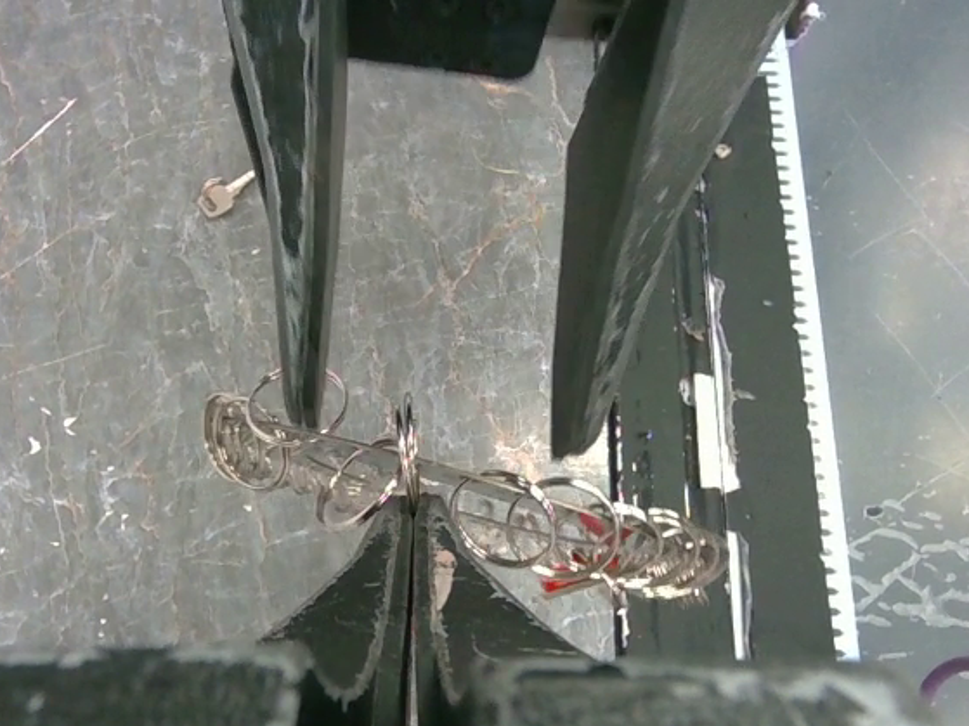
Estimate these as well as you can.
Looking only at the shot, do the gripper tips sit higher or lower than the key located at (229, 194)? lower
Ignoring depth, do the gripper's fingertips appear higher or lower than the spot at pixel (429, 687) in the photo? higher
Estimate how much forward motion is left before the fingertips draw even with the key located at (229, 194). around 35 cm
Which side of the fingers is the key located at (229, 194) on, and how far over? 12 cm to the left
